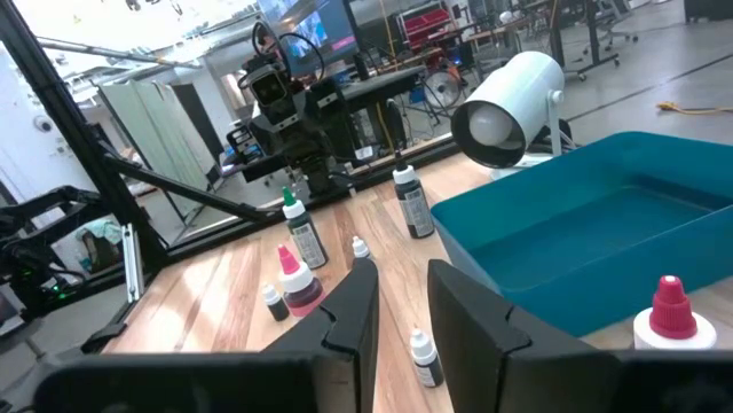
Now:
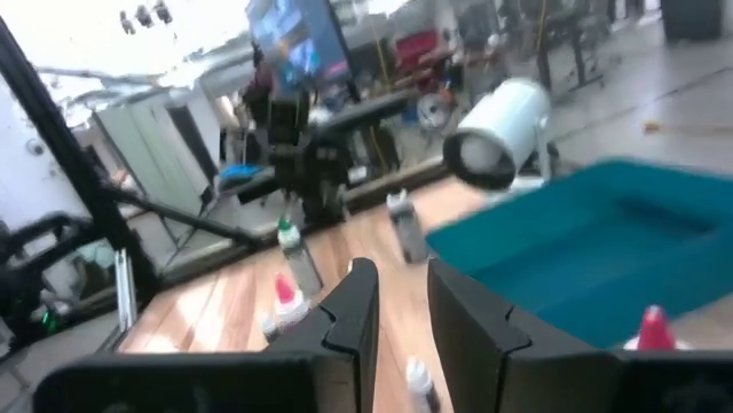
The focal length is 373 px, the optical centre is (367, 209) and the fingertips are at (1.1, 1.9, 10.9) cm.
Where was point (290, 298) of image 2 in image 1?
[294, 270]
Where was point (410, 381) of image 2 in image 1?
[414, 351]
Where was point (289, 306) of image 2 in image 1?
[293, 277]
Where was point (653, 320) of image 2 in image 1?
[669, 290]
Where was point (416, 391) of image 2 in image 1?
[420, 361]
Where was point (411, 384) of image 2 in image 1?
[415, 354]
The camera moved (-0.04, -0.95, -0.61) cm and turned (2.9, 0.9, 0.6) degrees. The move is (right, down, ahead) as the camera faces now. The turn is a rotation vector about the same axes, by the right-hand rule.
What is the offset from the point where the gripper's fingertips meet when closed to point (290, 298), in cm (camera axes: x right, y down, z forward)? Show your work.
Match in image 1: (294, 270)
Lens distortion: small
With the camera's turn undone = (294, 270) rotated by (-2.9, -0.9, -0.6) degrees = (288, 291)
Shift in y = 291 - 298 = -7 px, too small to triangulate
Depth: about 32.0 cm
Right of the camera = (x - centre x) * depth / focal length = (290 - 367) * 32.0 / 373 = -6.6 cm
Down from the camera = (y - centre y) * depth / focal length = (298 - 209) * 32.0 / 373 = 7.6 cm
Offset = (right, down, depth) - fingertips = (-6.6, 7.6, 32.0) - (1.1, 1.9, 10.9) = (-7.7, 5.7, 21.1) cm
Would closing now pinch that exact spot? no
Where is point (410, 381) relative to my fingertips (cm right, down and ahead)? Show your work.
Match in image 1: (414, 351)
Lens distortion: small
With the camera's turn undone = (414, 351) rotated by (-2.9, -0.9, -0.6) degrees = (411, 372)
Shift in y = 372 - 381 = -9 px, too small to triangulate
Depth: about 27.7 cm
Right of the camera = (x - centre x) * depth / focal length = (410 - 367) * 27.7 / 373 = 3.2 cm
Down from the camera = (y - centre y) * depth / focal length = (381 - 209) * 27.7 / 373 = 12.8 cm
Offset = (right, down, depth) - fingertips = (3.2, 12.8, 27.7) - (1.1, 1.9, 10.9) = (2.1, 10.9, 16.8) cm
Would closing now pinch that exact spot? no
